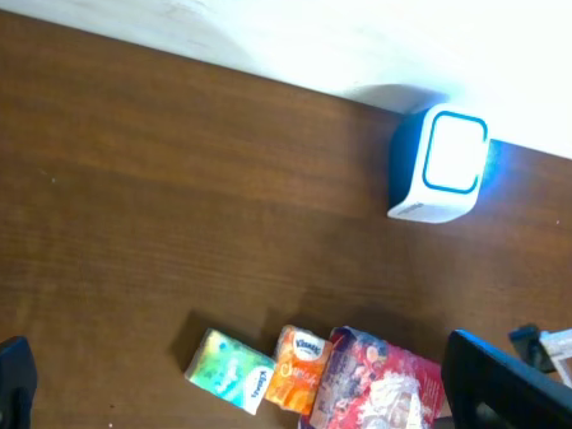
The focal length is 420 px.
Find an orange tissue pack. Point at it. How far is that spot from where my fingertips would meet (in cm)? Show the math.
Where the fingertips would meet: at (238, 357), depth ≈ 9.5 cm
Orange tissue pack: at (305, 350), depth ≈ 42.3 cm
Ahead = object depth - fingertip depth = 42.3 - 9.5 = 32.8 cm
Right of the fingertips ≈ 6.5 cm
Down from the fingertips ≈ 10.9 cm
Total distance = √(ahead² + right² + down²) = √(32.8² + 6.5² + 10.9²) = 35.2 cm
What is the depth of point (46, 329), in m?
0.39
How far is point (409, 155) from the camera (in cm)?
47.0
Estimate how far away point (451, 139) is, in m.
0.45
